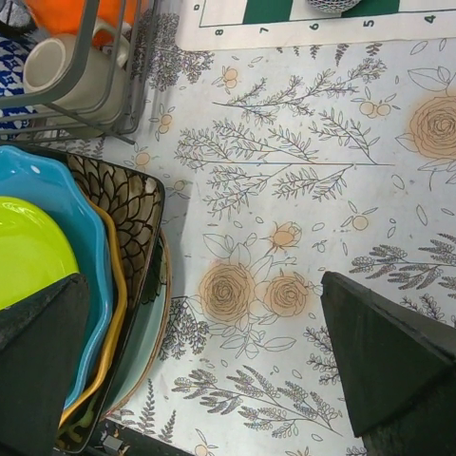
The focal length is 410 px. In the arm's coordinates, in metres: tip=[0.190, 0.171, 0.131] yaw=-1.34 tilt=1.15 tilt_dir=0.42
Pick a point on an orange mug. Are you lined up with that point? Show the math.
Orange mug: pixel (55, 19)
Where the gripper would land if lowered straight down: (285, 303)
Error right in the image ~ -0.132 m
Error up in the image ~ 0.194 m
Image right, in the arm's axes = (cos(yaw), sin(yaw)) = (cos(-1.34), sin(-1.34)) = (0.229, -0.973)
Image up, in the arm's axes = (-sin(yaw), cos(yaw)) = (0.973, 0.229)
Move = error right * image right + error up * image up = -0.132 * (0.229, -0.973) + 0.194 * (0.973, 0.229) = (0.159, 0.173) m
Goal = tip + move = (0.190, 0.171) + (0.159, 0.173) = (0.349, 0.344) m
Distance to move = sqrt(0.159**2 + 0.173**2) = 0.235 m
Lined up (within 0.02 m)? 0.235 >= 0.02, so no
